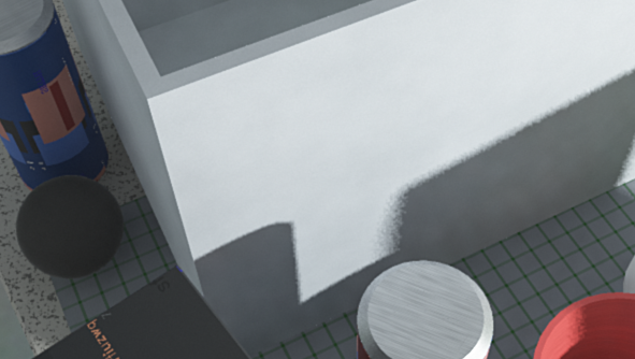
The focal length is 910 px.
* **camera range to the can located at (x=421, y=344):** 344 millimetres.
* **viewer distance to the spot at pixel (x=198, y=55):** 611 millimetres.
* **the spot at pixel (x=61, y=185) distance to camera:** 489 millimetres.
* **the spot at pixel (x=350, y=168) distance from lens:** 394 millimetres.
* **distance camera to the spot at pixel (x=284, y=349):** 490 millimetres.
